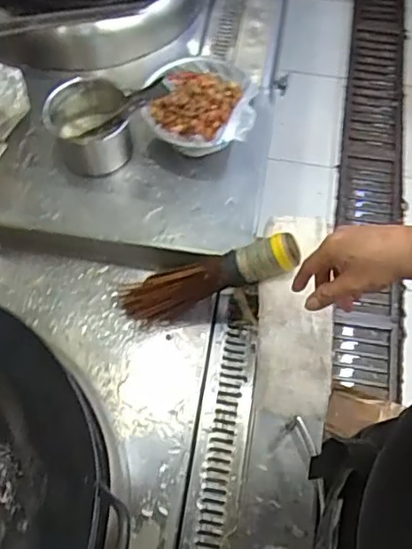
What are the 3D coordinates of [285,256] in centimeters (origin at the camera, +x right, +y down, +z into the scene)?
(10.4, -2.3, 75.3)

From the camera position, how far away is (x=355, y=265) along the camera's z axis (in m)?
0.559

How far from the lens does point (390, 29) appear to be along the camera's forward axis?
7.476 ft

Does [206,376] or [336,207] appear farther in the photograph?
[336,207]

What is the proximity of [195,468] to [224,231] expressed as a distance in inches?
12.85

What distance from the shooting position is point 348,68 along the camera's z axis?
2135mm

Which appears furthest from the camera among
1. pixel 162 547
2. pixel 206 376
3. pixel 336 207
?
pixel 336 207

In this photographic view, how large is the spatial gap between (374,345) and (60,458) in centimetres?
118.2

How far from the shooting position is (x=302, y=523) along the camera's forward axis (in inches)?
25.19

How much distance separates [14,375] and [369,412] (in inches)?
44.72

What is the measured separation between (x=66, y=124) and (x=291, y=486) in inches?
23.60

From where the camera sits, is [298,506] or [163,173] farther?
[163,173]

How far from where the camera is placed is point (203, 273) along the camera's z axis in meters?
0.783

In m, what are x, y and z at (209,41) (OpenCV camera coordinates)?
(0.007, -0.450, 1.120)

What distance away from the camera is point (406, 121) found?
2035mm

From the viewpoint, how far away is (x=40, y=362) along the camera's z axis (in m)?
0.629

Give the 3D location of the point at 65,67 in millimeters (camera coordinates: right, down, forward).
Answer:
(-251, -368, 1034)

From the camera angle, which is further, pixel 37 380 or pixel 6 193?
pixel 6 193

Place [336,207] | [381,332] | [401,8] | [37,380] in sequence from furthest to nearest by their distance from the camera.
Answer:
[401,8], [336,207], [381,332], [37,380]

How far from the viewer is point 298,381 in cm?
69.5

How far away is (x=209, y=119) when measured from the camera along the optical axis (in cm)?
84.4

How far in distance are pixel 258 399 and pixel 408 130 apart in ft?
5.240

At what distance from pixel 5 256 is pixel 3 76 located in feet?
0.905
